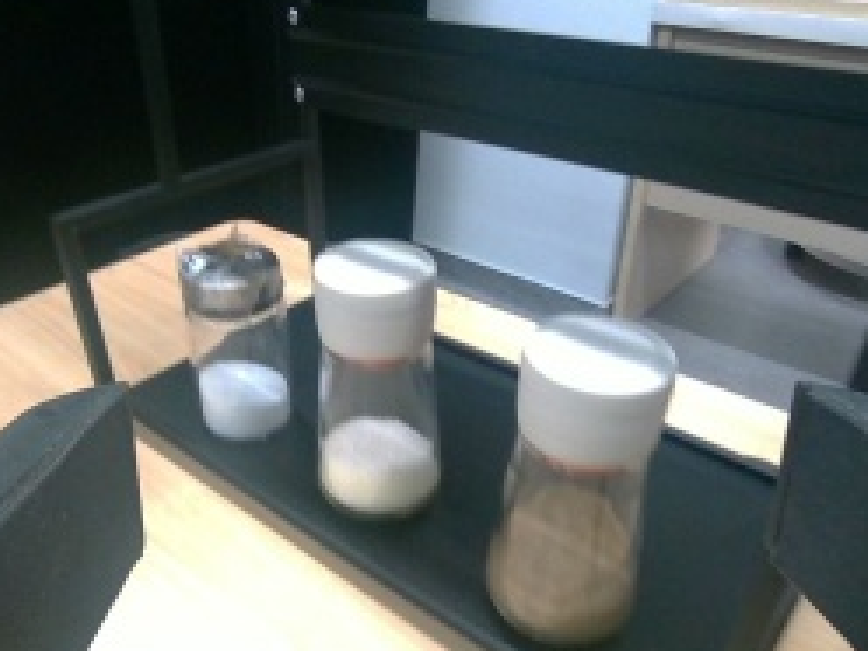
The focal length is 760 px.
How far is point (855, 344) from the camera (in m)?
1.81
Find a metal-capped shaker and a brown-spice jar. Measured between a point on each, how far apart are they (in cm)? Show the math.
Metal-capped shaker: at (236, 337), depth ≈ 42.6 cm
Brown-spice jar: at (579, 481), depth ≈ 28.7 cm
Difference across the image ≈ 16.8 cm
Depth difference = 42.6 − 28.7 = 13.9 cm
Total distance = √(difference across the image² + depth difference²) = √(16.8² + 13.9²) = 21.8 cm
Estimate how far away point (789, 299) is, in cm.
200.9
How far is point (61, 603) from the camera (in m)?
0.08
